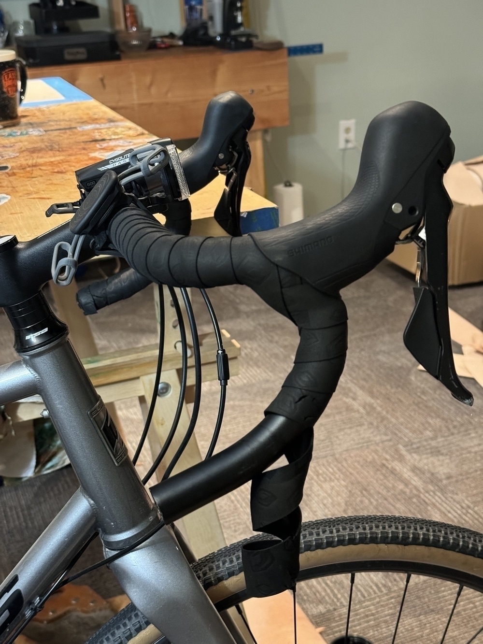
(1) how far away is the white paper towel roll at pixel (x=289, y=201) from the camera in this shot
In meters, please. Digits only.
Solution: 4.21
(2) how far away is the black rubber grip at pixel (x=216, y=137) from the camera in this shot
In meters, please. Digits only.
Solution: 1.13
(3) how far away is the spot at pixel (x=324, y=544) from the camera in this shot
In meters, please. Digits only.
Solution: 1.27
